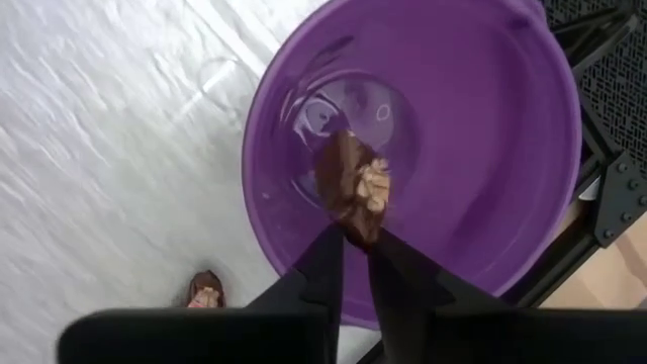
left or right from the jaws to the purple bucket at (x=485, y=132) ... Right
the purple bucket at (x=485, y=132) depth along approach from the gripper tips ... 3.0 inches
